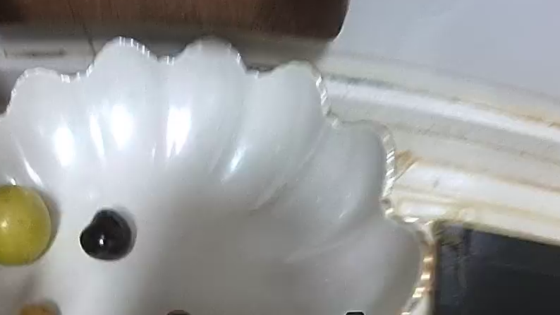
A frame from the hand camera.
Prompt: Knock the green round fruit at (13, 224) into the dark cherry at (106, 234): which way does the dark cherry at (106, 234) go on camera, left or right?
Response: Right

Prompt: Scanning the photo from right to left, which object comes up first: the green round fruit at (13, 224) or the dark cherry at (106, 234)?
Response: The dark cherry

